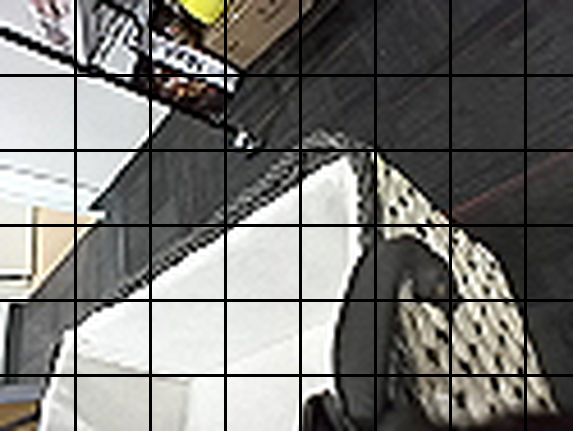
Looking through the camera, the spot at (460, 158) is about 0.872 m away.
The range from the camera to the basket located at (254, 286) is 0.306 m.
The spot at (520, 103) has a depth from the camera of 0.810 m.
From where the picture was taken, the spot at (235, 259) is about 0.286 m away.
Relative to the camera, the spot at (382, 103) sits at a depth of 1.045 m.
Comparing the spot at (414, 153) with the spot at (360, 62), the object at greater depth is the spot at (360, 62).
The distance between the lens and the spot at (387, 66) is 1.058 m.
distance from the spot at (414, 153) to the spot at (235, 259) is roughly 0.771 m
